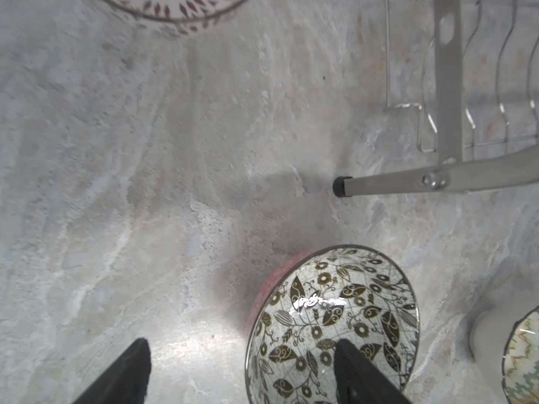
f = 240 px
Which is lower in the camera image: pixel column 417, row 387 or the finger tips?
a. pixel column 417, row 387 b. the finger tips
a
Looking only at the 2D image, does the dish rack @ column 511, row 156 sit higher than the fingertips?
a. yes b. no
a
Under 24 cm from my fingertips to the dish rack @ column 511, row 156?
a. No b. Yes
b
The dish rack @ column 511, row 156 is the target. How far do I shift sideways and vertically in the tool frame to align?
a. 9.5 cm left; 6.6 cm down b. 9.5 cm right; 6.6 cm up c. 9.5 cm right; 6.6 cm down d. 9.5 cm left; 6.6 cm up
b
